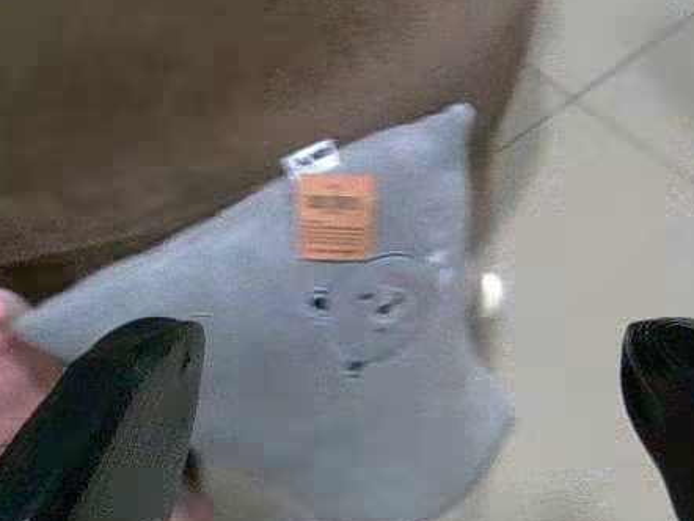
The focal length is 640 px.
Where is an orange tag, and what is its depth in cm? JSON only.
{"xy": [335, 215], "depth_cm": 35.7}
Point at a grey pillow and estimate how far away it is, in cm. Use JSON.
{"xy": [335, 371], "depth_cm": 39.0}
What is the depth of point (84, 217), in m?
0.393
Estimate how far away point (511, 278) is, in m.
0.763
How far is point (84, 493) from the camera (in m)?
0.062
